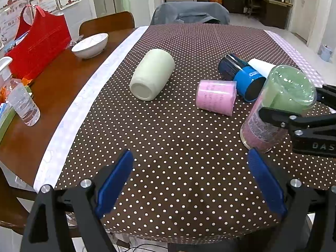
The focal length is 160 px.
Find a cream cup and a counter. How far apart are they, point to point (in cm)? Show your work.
Cream cup: pixel (152, 75), depth ≈ 29.7 cm
Counter: pixel (178, 141), depth ≈ 25.9 cm
Gap across the image ≈ 12.8 cm
Depth gap = 29.7 - 25.9 = 3.8 cm
Straight-line distance = √(gap across the image² + depth gap²) = √(12.8² + 3.8²) = 13.4 cm
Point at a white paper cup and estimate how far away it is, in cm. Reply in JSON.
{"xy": [262, 67], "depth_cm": 32.5}
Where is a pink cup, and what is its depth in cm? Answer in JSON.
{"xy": [216, 97], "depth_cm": 26.8}
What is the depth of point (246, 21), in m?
3.26
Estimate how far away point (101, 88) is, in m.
0.37
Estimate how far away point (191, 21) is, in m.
0.90
